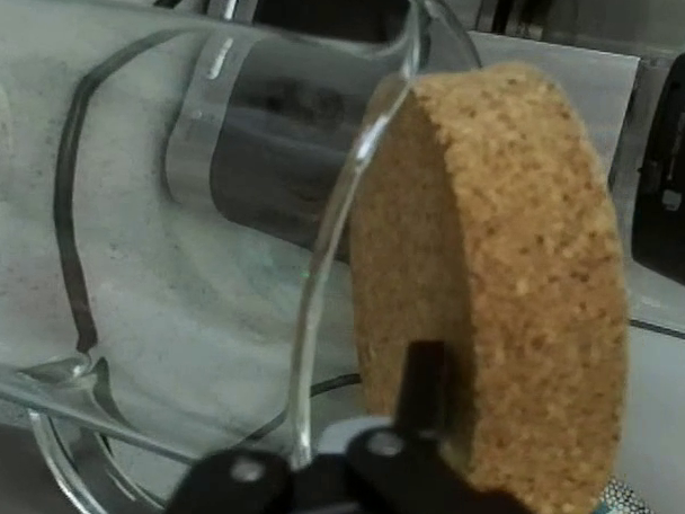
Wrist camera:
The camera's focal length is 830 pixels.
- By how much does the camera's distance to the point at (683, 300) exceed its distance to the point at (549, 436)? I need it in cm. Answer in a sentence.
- I'd say 28.0cm.
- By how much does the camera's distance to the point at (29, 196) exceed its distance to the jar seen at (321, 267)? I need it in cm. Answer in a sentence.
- I'd say 19.2cm.
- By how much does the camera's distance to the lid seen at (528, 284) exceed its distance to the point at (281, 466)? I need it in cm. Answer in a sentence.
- I'd say 2.9cm.
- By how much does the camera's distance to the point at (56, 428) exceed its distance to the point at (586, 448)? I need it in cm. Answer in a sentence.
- I'd say 12.0cm.
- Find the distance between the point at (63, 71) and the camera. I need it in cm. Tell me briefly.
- Around 35.3cm.
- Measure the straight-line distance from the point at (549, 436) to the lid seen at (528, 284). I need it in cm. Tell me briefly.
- Looks like 2.9cm.
